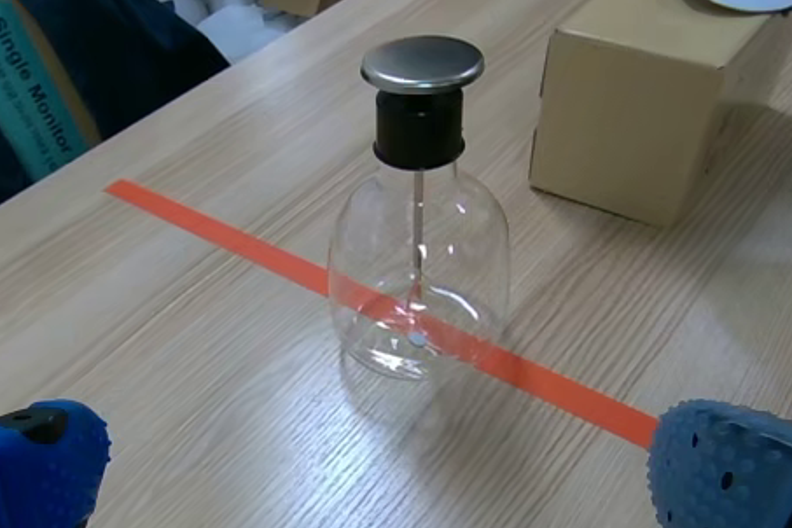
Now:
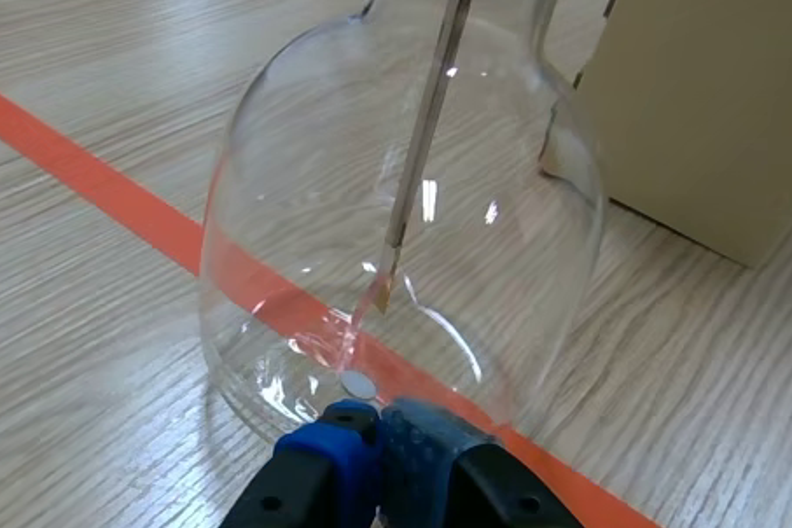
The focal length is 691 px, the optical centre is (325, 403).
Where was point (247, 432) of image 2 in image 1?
[364, 369]
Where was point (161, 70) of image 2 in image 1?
[282, 173]
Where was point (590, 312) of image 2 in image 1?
[551, 276]
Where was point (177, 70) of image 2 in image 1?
[291, 171]
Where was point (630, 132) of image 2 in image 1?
[571, 159]
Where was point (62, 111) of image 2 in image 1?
[232, 214]
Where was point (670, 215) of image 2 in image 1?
[609, 204]
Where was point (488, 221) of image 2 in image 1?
[449, 254]
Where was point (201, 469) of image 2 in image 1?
[343, 389]
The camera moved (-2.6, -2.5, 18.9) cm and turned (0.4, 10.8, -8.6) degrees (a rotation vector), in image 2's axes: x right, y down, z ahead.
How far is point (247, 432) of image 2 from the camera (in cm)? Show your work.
In image 1: (364, 369)
Lens distortion: small
Without the rotation = (364, 369) rotated by (-0.4, -10.8, 8.6) degrees = (238, 370)
Shift in y = 370 - 432 = -62 px
Pixels from centre = 370 - 403 = -33 px
Depth = (focal length * move down - pixels from centre * move ahead) / shift = (691 * (-2.5) - (-33) * 18.9) / (-62) = (-1727.5 - (-623.7)) / (-62) = -1103.8 / (-62) = 17.8 cm
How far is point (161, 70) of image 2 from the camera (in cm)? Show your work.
In image 1: (282, 173)
Lens distortion: small
Without the rotation = (282, 173) rotated by (-0.4, -10.8, 8.6) degrees = (185, 159)
Shift in y = 159 - 70 = 89 px
Pixels from centre = 159 - 403 = -244 px
Depth = (focal length * move down - pixels from centre * move ahead) / shift = (691 * (-2.5) - (-244) * 18.9) / 89 = (-1727.5 - (-4611.6)) / 89 = 2884.1 / 89 = 32.4 cm
